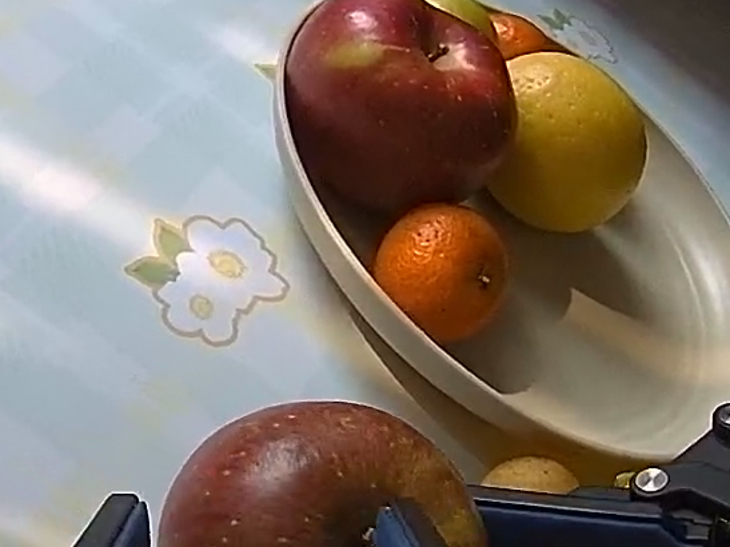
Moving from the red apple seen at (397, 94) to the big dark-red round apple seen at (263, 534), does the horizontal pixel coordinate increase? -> no
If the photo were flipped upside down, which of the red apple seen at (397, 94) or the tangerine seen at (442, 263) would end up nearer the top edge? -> the tangerine
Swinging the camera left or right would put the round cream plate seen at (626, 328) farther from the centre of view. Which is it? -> left
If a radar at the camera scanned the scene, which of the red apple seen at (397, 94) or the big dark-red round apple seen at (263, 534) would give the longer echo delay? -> the red apple
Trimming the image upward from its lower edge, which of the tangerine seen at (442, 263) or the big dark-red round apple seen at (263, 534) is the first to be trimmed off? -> the big dark-red round apple
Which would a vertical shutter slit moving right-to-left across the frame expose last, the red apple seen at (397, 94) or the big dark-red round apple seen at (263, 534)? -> the big dark-red round apple
